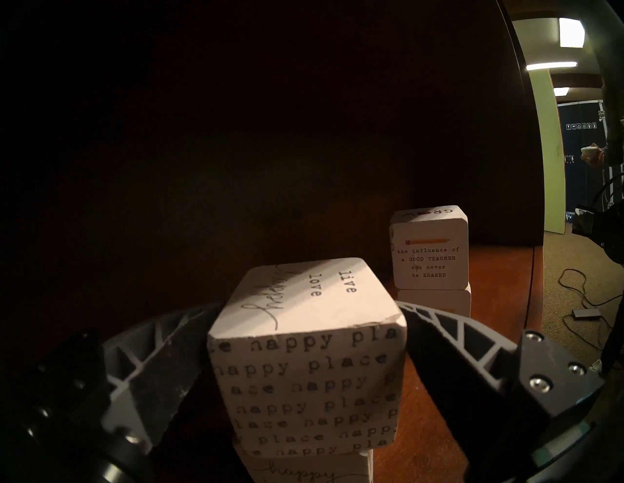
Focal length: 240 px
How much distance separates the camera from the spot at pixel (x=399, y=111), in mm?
334 millimeters.
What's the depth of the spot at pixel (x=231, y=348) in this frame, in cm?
7.5 centimeters.
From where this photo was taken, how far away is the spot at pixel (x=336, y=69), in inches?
7.1 inches.
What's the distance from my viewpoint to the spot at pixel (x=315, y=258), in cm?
38.6 centimeters.
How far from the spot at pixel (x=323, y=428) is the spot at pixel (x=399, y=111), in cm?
38.6 centimeters.
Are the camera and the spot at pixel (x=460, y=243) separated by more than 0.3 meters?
Nope.
